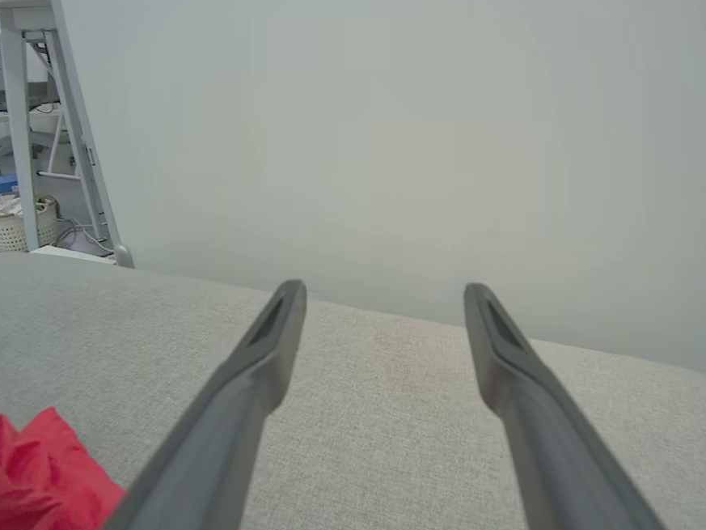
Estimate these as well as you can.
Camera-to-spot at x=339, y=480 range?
around 10.9 in

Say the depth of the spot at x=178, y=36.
around 24.9 in

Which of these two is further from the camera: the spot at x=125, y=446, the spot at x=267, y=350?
the spot at x=125, y=446

